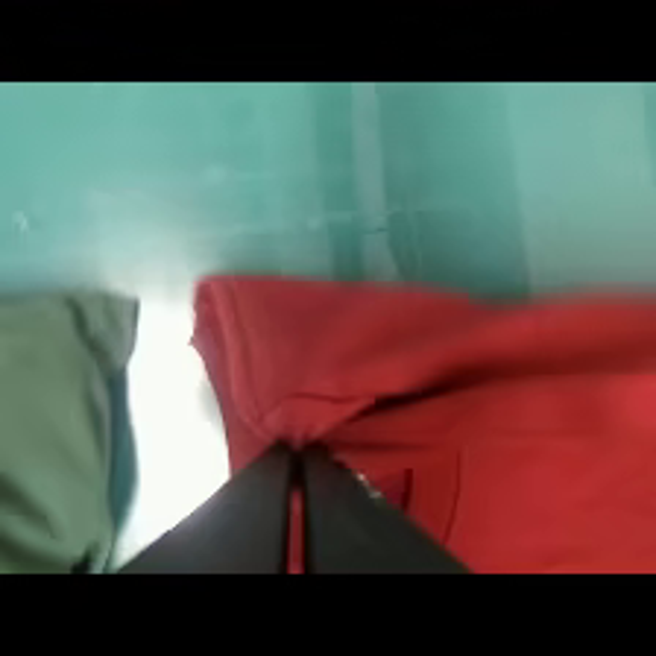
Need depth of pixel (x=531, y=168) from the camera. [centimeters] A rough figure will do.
33 cm
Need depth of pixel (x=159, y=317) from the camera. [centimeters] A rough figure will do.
32 cm
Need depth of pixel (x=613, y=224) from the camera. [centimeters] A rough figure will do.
33 cm
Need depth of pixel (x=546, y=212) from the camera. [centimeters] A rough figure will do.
33 cm
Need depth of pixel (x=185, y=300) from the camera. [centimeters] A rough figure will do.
32 cm
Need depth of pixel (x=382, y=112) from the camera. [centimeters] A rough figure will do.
33 cm
